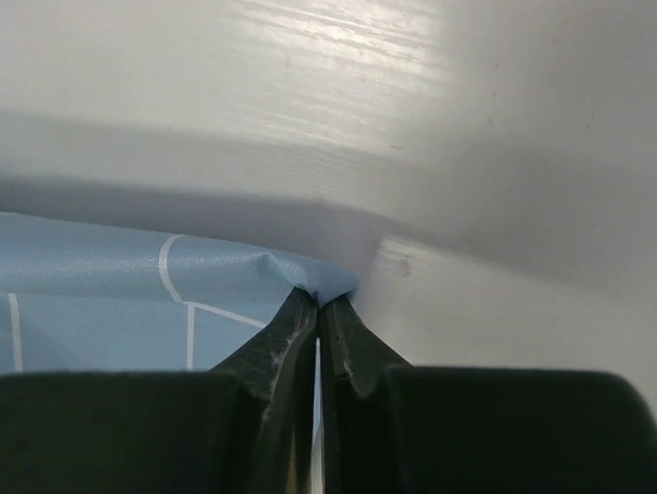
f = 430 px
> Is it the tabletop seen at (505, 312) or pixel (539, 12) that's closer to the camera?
Pixel (539, 12)
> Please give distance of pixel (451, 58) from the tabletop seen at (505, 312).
0.103 m
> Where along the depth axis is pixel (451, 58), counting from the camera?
0.147 m
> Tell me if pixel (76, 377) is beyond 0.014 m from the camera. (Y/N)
Y
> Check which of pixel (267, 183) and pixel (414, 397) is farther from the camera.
Pixel (267, 183)
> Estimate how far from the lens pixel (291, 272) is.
0.145 m
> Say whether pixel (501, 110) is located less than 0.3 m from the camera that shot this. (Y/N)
Y
